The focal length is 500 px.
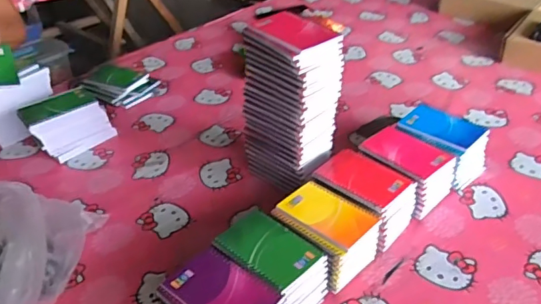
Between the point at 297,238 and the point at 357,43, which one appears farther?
the point at 357,43

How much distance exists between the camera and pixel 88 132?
1007 millimetres

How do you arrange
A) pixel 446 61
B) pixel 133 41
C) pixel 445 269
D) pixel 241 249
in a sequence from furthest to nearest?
pixel 133 41
pixel 446 61
pixel 445 269
pixel 241 249

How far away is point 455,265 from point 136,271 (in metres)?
0.485

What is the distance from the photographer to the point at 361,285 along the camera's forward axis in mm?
719

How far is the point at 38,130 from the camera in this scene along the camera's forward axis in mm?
954

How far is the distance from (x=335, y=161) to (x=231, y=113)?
0.355 metres

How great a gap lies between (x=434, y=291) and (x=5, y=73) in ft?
3.005

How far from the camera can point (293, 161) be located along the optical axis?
0.835 metres

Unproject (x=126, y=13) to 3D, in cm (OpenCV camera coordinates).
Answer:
(-77.9, -74.9, 268.7)

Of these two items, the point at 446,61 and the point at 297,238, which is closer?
the point at 297,238

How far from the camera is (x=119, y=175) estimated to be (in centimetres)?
95.9

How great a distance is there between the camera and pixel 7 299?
0.624 metres

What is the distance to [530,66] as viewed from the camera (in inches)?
47.63

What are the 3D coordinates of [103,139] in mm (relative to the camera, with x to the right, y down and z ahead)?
(-347, -27, 1030)

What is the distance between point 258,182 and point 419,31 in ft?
2.687

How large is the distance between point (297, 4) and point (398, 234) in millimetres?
1117

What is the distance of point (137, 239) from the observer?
81.6 cm

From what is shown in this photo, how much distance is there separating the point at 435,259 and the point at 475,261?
0.190ft

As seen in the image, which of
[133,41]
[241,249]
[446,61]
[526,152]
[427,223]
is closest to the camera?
[241,249]

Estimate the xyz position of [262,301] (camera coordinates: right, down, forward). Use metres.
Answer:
(-0.010, 0.178, 0.593)

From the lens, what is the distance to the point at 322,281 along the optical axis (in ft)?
2.245

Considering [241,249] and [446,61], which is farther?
[446,61]
